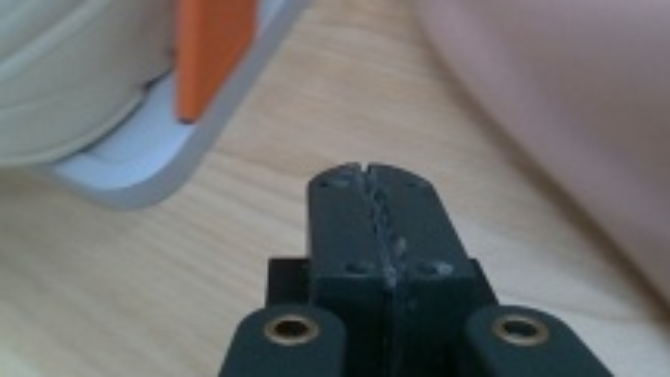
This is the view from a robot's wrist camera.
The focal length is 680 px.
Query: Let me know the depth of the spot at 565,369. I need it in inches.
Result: ~2.7 inches.
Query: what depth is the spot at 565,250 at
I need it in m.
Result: ~0.177 meters.
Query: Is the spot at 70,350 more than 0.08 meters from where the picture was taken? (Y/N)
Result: Y.
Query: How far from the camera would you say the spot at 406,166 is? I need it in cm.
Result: ~20.0 centimeters.
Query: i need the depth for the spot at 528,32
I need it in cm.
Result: ~16.3 centimeters.
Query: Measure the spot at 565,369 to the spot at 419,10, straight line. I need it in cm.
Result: ~15.9 centimeters.
